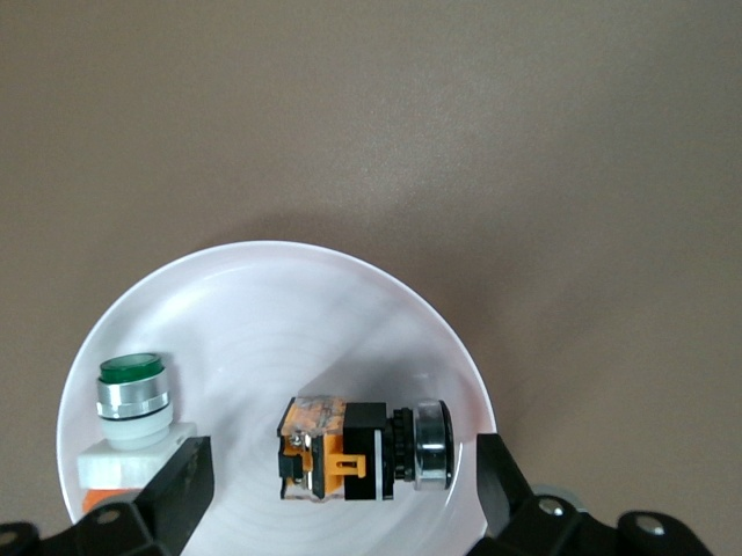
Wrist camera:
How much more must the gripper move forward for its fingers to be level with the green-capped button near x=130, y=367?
about 23 millimetres

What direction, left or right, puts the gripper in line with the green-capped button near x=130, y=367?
left

